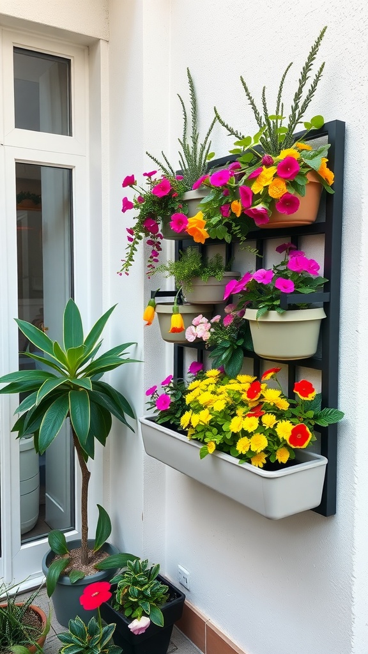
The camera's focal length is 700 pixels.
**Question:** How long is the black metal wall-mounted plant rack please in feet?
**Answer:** 3.7 feet

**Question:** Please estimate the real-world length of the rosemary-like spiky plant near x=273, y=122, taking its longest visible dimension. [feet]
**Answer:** 1.5 feet

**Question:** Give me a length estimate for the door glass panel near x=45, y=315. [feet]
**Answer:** 5.5 feet

